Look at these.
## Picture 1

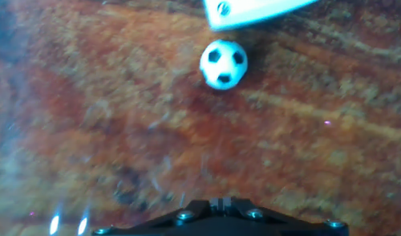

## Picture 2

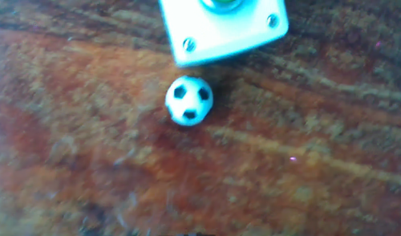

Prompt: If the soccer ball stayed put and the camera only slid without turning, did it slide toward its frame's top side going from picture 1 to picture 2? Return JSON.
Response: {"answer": "yes"}

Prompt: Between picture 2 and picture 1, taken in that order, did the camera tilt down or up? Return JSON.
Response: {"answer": "down"}

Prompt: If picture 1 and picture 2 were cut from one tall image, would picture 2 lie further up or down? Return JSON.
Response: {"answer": "up"}

